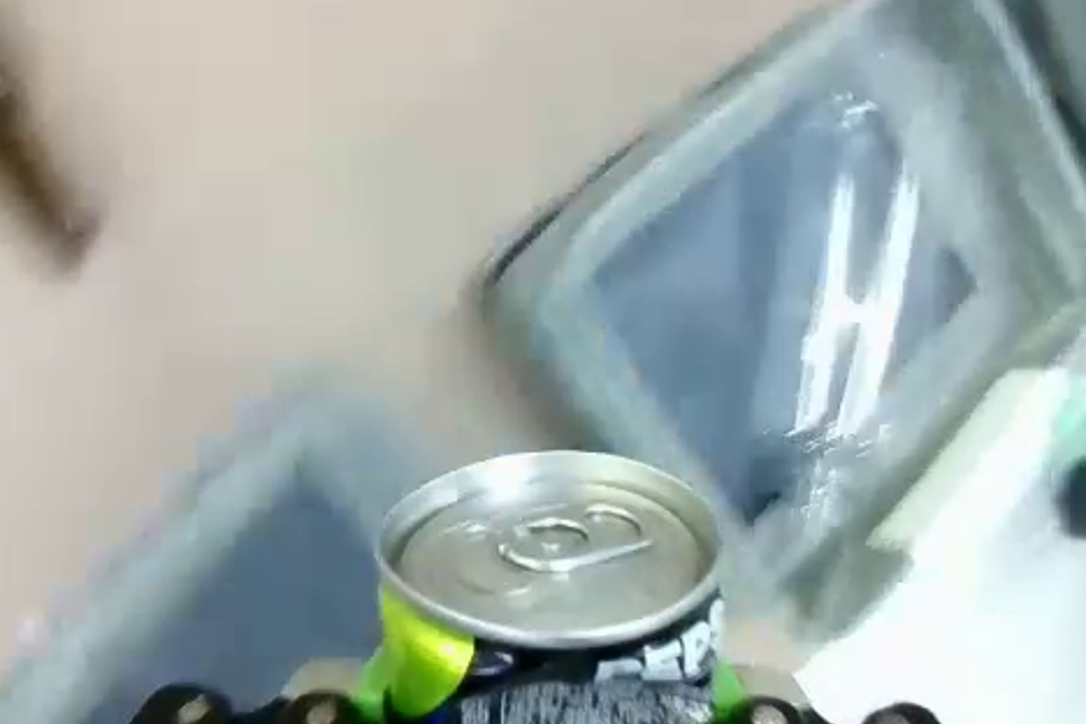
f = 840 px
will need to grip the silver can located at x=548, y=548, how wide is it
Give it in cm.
~5.0 centimetres

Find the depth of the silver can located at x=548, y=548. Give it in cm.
~12.3 centimetres

